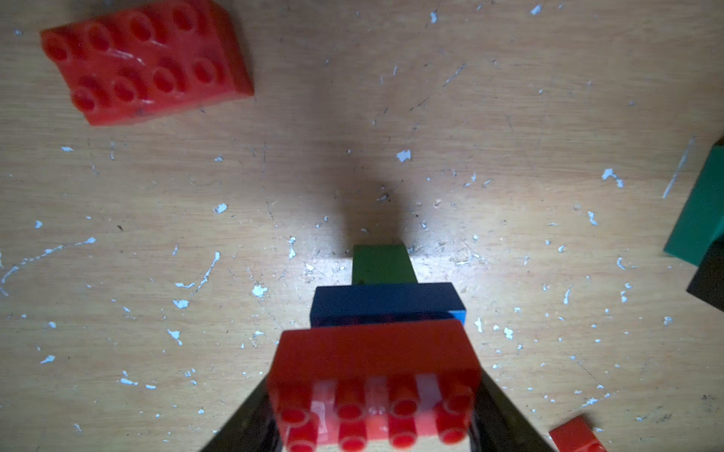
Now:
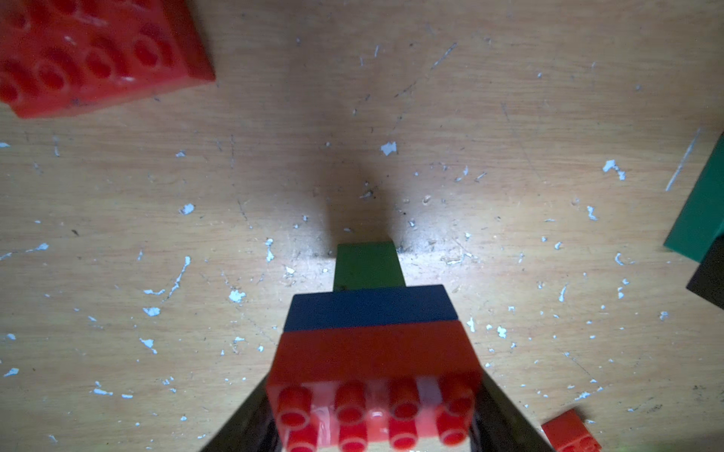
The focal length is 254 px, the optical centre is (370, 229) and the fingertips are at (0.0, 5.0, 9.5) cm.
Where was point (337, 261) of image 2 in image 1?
[354, 259]
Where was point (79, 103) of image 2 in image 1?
[142, 113]
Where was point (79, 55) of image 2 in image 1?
[148, 73]
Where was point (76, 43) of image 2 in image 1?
[146, 64]
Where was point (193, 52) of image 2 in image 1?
[238, 71]
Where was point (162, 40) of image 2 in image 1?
[216, 61]
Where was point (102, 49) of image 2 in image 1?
[167, 68]
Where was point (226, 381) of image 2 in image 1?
[244, 375]
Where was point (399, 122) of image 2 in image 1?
[413, 133]
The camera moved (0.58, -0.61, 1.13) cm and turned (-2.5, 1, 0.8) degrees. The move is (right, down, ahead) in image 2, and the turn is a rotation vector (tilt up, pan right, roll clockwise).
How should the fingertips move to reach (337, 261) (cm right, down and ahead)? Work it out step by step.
In image 1: (354, 259)
Lens distortion: small
Corrected for the turn = (354, 259) rotated by (2.5, -1, -0.8) degrees = (350, 248)
Parallax in x = 350 − 337 = 13 px
Pixels from centre = 350 − 370 = -20 px
Depth = (focal length × move right − pixels from centre × move ahead) ÷ parallax = (254 × 0.58 − (-20) × 1.13) ÷ 13 = (147.32 − (-22.6)) ÷ 13 = 169.92 ÷ 13 = 13.1 cm
Right of the camera = (x − centre x) × depth ÷ focal length = (337 − 370) × 13.1 ÷ 254 = -1.7 cm
Down from the camera = (y − centre y) × depth ÷ focal length = (261 − 229) × 13.1 ÷ 254 = 1.7 cm
From the fingertips = (right, down, depth) − fingertips = (-1.7, 1.7, 13.1) − (0.0, 5.0, 9.5) = (-1.7, -3.3, 3.6) cm
Between the fingers? no
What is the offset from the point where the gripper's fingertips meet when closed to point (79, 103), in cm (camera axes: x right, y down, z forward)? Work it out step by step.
In image 1: (142, 113)
Lens distortion: small
Corrected for the turn = (142, 113) rotated by (2.5, -1, -0.8) degrees = (127, 101)
Parallax in x = 127 − 79 = 48 px
Pixels from centre = 127 − 370 = -243 px
Depth = (focal length × move right − pixels from centre × move ahead) ÷ parallax = (254 × 0.58 − (-243) × 1.13) ÷ 48 = (147.32 − (-274.59)) ÷ 48 = 421.91 ÷ 48 = 8.8 cm
Right of the camera ≈ -10.1 cm
Down from the camera ≈ -4.1 cm
From the fingertips = (right, down, depth) − fingertips = (-10.1, -4.1, 8.8) − (0.0, 5.0, 9.5) = (-10.1, -9.1, -0.7) cm
Between the fingers? no
